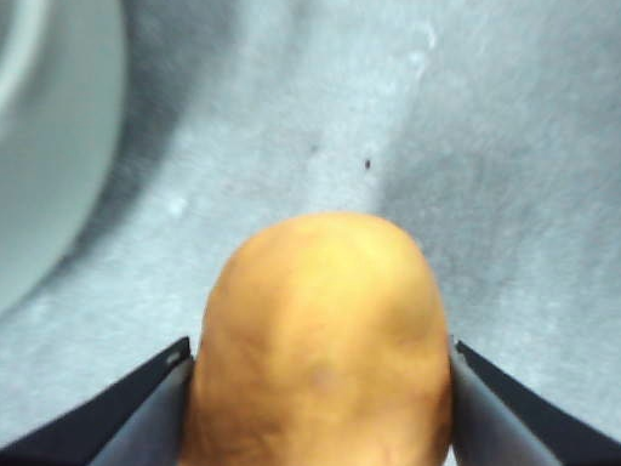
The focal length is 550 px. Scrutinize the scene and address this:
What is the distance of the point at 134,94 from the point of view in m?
0.254

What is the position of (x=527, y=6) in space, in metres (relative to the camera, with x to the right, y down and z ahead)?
(0.088, -0.092, 0.226)

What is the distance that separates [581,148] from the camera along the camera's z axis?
221 mm

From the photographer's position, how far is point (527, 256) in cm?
22.3

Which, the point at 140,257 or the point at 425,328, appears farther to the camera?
the point at 140,257

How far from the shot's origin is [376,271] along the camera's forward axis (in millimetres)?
102

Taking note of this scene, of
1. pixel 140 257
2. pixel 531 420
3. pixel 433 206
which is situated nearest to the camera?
pixel 531 420

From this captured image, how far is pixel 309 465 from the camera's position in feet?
0.288

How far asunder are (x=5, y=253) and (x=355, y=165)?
0.138m

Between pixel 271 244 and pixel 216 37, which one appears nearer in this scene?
pixel 271 244

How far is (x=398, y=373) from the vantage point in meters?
0.097

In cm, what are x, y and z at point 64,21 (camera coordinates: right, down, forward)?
(-7.9, -6.8, 18.0)

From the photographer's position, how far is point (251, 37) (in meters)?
0.245

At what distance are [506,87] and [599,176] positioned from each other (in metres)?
0.052

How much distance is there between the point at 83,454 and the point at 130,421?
0.012 metres

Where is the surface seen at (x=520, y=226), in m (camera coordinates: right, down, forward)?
(0.086, -0.003, 0.224)

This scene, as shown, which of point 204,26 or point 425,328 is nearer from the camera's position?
point 425,328

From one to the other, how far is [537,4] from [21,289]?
0.777ft

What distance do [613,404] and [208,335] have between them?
185 millimetres

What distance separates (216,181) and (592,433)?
190mm

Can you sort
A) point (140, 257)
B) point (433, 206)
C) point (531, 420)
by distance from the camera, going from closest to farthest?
point (531, 420) → point (433, 206) → point (140, 257)

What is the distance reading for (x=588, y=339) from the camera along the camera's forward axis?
219mm

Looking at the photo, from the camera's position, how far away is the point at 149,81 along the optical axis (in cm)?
25.3
